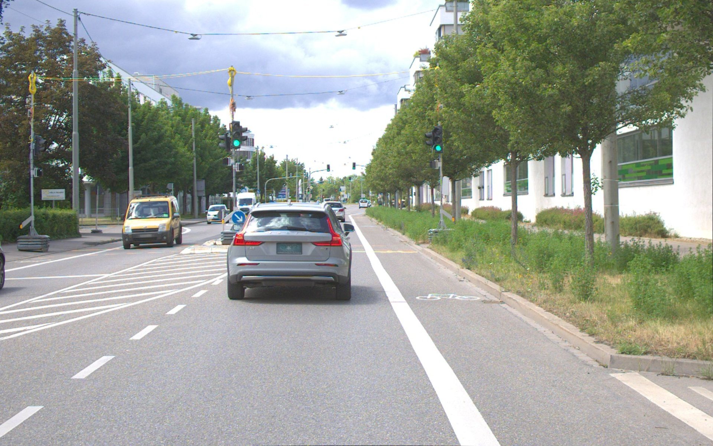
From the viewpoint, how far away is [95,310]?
1754cm

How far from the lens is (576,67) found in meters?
20.5

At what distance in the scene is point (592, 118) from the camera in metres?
21.7

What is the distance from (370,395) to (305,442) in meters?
1.95

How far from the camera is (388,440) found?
821 centimetres

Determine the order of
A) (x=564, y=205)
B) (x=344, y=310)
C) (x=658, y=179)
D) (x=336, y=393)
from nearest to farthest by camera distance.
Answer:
(x=336, y=393)
(x=344, y=310)
(x=658, y=179)
(x=564, y=205)

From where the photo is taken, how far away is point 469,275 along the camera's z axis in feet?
83.2

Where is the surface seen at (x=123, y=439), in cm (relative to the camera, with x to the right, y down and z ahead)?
(-146, 139, 808)

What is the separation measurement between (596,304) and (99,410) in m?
7.43

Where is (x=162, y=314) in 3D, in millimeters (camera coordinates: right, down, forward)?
(-2507, 1251, 16609)

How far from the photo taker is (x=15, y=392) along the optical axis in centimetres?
1017

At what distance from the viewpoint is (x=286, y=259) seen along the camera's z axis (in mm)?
17892

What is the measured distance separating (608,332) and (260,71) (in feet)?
102

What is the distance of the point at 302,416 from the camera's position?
29.4ft

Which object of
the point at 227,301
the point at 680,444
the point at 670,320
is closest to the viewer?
the point at 680,444

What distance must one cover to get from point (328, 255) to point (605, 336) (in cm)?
578

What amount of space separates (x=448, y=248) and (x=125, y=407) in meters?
26.3

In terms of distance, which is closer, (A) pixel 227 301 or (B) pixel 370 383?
(B) pixel 370 383

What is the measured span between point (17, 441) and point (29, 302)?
1160cm

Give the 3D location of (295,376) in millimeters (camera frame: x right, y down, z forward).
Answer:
(-508, 1358, 11001)

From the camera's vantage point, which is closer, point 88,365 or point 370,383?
point 370,383

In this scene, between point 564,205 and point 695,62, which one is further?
point 564,205

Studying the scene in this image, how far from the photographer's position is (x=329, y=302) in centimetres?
1877
